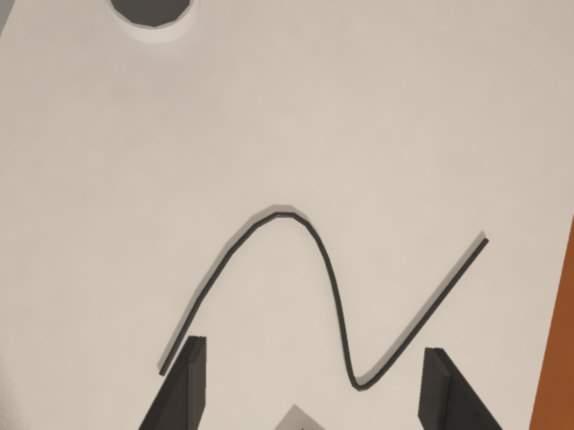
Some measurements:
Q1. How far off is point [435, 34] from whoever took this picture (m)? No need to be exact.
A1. 0.46 meters

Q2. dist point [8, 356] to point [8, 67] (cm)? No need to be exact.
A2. 26 centimeters

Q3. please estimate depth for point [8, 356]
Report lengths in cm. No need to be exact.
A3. 37 centimeters

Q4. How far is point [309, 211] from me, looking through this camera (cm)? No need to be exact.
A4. 42 centimeters

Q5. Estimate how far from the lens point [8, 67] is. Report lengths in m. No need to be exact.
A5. 0.40 meters

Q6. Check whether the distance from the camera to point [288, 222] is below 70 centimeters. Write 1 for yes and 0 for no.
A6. 1

